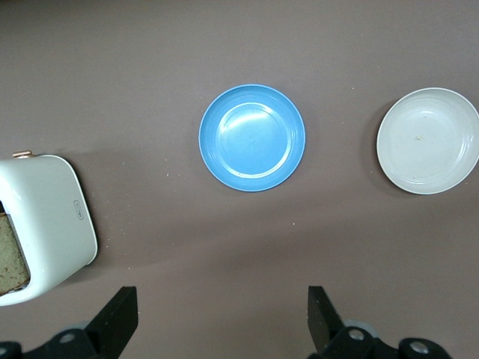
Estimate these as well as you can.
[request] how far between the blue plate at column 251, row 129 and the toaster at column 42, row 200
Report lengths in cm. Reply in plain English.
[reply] ~37.5 cm
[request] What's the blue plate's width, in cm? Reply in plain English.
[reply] 19.9 cm or so.
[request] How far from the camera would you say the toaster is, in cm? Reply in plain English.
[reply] I'd estimate 45.9 cm.
